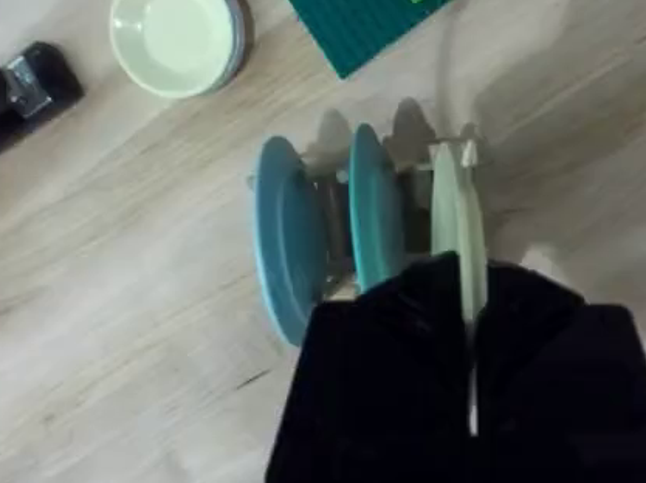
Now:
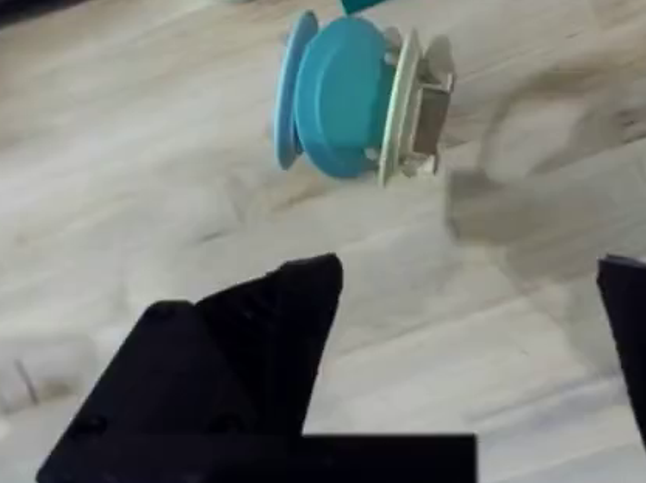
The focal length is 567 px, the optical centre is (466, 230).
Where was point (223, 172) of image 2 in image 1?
[245, 303]
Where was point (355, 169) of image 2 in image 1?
hidden
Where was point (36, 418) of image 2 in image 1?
out of view
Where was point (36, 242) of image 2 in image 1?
[62, 418]
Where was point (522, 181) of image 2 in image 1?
[617, 243]
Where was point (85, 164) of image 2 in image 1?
[88, 324]
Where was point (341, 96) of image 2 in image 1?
[367, 237]
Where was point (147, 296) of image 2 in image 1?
[200, 455]
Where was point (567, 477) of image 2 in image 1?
out of view
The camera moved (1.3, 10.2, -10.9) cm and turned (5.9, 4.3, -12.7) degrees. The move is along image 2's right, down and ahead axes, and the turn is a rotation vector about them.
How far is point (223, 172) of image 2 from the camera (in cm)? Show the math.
Same point in image 1: (245, 303)
Lens distortion: small
Without the rotation = (245, 303) rotated by (-5.9, -4.3, 12.7) degrees = (173, 308)
Parallax in y = 308 - 172 = 136 px
Pixels from centre = 308 - 230 = 78 px
Depth = (focal length * move down - pixels from centre * move ahead) / parallax = (567 * 10.2 - 78 * (-10.9)) / 136 = (5783.4 - (-850.2)) / 136 = 6633.6 / 136 = 48.8 cm
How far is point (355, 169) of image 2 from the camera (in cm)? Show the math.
Same point in image 1: hidden, so can't triangulate
Estimated depth: about 39.8 cm
